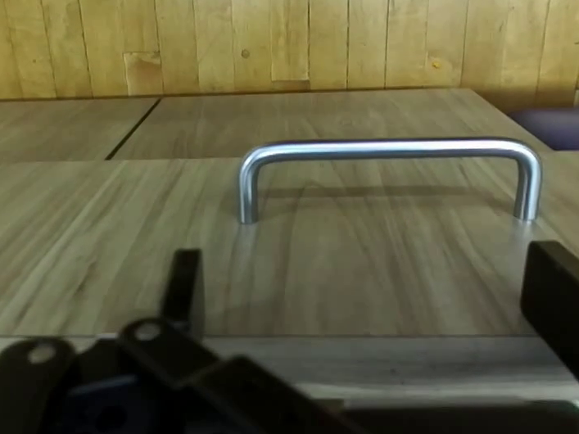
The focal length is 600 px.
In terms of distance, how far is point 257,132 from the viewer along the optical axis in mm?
669

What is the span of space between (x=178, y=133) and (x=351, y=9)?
360 mm

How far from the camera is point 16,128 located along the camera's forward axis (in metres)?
0.690

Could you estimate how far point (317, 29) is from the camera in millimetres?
886

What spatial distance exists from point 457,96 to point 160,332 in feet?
2.530

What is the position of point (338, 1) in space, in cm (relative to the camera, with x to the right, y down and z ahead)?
(7.0, -31.1, 86.9)

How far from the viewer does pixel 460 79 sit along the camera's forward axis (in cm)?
92.0

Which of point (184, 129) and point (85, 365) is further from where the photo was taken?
point (184, 129)

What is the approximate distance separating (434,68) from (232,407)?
2.921ft

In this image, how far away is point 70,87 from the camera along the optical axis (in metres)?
0.924

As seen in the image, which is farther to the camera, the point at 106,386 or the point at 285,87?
the point at 285,87

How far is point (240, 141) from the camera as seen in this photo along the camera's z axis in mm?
635

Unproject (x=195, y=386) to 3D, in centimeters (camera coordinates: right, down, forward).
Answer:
(-1.5, 2.6, 9.3)

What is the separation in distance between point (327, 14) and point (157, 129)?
341 millimetres

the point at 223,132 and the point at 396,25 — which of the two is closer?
the point at 223,132

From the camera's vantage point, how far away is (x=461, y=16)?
88.0 cm

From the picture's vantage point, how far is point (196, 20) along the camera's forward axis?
0.880m
